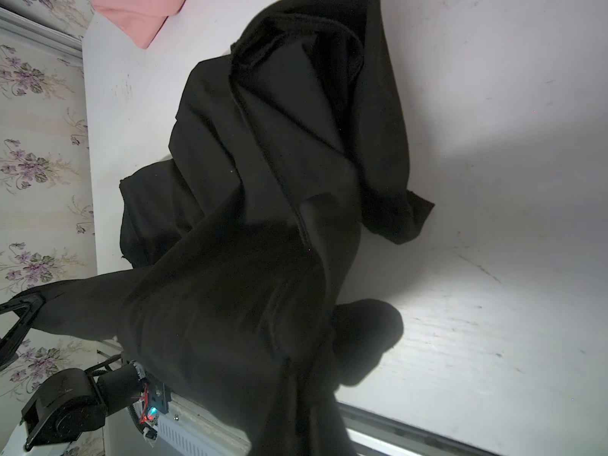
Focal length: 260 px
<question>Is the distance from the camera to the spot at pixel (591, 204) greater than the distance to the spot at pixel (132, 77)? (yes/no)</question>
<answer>no</answer>
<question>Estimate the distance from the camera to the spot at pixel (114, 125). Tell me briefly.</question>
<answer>Estimated at 0.546 metres.</answer>
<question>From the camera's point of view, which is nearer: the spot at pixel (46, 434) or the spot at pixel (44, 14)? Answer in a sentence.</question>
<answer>The spot at pixel (46, 434) is the nearer one.</answer>
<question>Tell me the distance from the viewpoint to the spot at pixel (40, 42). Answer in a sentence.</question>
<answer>The spot at pixel (40, 42) sits about 0.645 metres away.</answer>
